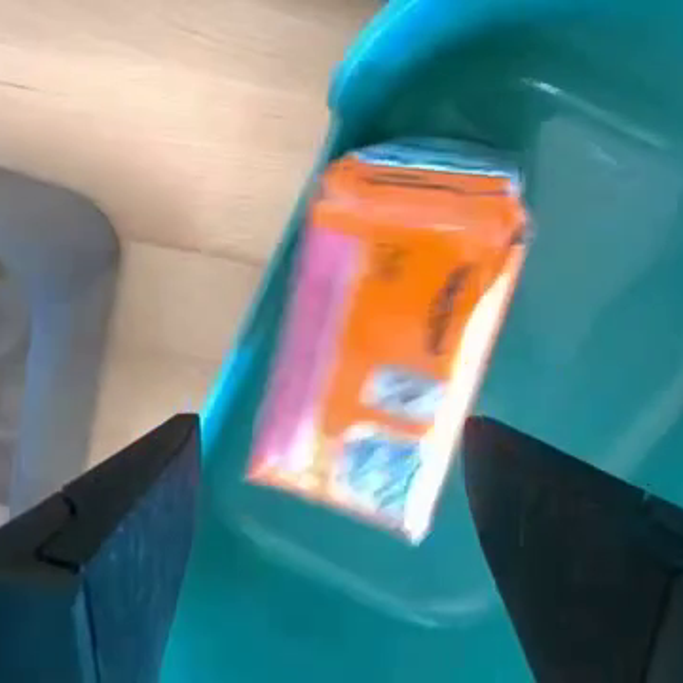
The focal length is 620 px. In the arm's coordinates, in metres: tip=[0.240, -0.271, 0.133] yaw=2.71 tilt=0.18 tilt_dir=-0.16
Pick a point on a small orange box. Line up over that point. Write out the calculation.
Small orange box: pixel (387, 342)
Going straight down, the gripper lands at: (345, 407)
Error right in the image ≈ 0.007 m
Error up in the image ≈ 0.013 m
Image right, in the arm's axes = (cos(yaw), sin(yaw)) = (cos(2.71), sin(2.71)) = (-0.908, 0.418)
Image up, in the arm's axes = (-sin(yaw), cos(yaw)) = (-0.418, -0.908)
Move = error right × image right + error up × image up = 0.007 × (-0.908, 0.418) + 0.013 × (-0.418, -0.908) = (-0.012, -0.009) m
Goal = tip + move = (0.240, -0.271) + (-0.012, -0.009) = (0.228, -0.280) m
Length of the move = √((-0.012)² + (-0.009)²) = 0.015 m
Already lined up (within 0.02 m)? 0.015 < 0.02, so yes
